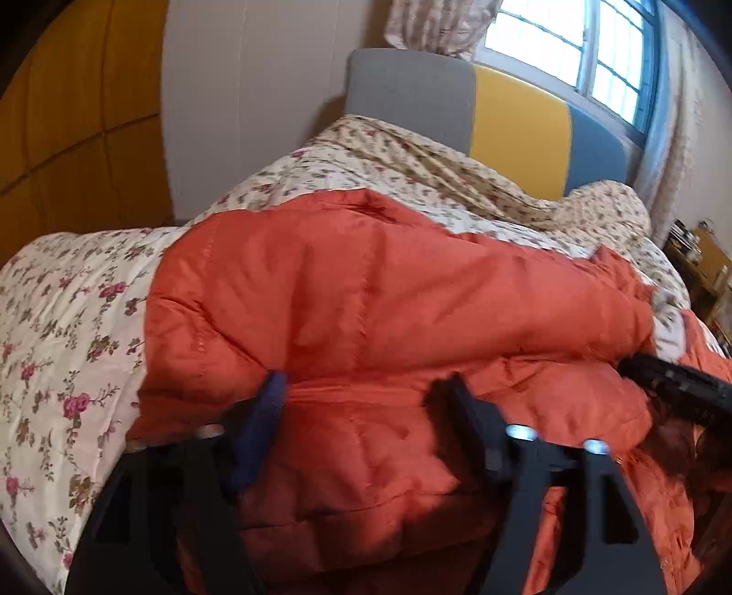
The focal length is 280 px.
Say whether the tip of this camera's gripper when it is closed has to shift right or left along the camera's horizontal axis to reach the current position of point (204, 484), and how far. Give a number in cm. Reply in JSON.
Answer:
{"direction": "left", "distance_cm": 4.0}

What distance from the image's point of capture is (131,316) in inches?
6.00

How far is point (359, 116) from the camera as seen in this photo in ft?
2.18

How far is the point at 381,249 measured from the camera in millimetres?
111

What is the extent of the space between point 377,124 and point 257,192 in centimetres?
41.5

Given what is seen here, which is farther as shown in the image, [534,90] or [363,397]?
[534,90]

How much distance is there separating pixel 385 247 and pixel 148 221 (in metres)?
1.47

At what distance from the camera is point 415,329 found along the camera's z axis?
0.11 m

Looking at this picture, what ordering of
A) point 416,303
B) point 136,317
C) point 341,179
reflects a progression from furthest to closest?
point 341,179 → point 136,317 → point 416,303

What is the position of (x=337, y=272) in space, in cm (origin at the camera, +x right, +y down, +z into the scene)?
(-1.1, -1.2, 10.8)

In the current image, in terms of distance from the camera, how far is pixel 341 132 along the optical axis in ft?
2.20

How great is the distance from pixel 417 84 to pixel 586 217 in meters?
0.73

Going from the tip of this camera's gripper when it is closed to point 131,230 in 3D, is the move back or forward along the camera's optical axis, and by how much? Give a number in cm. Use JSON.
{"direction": "forward", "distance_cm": 11.0}

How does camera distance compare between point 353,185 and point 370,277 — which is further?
point 353,185

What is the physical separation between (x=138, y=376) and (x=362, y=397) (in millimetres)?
134

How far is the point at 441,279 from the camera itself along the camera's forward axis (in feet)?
0.36

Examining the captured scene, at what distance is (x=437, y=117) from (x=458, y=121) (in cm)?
6.3

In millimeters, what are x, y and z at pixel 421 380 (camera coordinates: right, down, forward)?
(23, 32, 115)

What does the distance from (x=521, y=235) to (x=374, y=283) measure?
455mm

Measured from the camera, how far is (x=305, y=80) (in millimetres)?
840

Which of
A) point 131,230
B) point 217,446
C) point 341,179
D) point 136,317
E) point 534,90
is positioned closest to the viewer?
point 217,446

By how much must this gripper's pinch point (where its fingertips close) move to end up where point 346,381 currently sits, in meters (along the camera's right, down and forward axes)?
(-0.008, -0.003, -0.017)

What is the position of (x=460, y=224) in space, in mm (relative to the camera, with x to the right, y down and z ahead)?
(160, -137, 449)

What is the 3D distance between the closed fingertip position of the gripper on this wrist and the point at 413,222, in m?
0.11

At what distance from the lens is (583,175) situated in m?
0.70

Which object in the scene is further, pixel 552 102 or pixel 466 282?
pixel 552 102

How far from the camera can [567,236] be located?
76.2 cm
